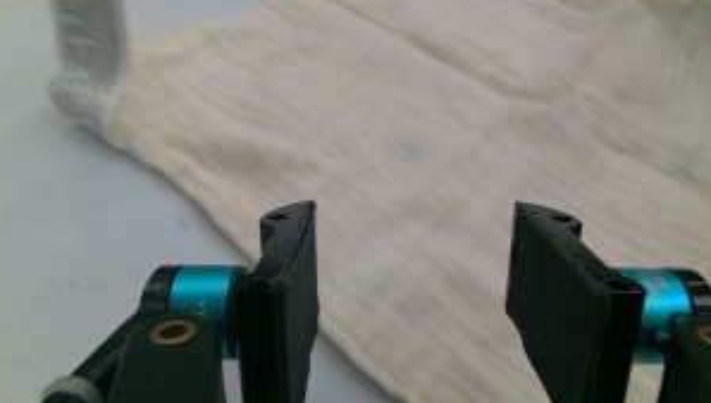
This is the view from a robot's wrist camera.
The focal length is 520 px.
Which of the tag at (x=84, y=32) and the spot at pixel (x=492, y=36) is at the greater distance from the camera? the spot at pixel (x=492, y=36)
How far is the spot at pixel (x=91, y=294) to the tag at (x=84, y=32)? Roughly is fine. approx. 10 cm
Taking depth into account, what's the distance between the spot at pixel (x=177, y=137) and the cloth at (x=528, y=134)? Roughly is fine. approx. 14 cm
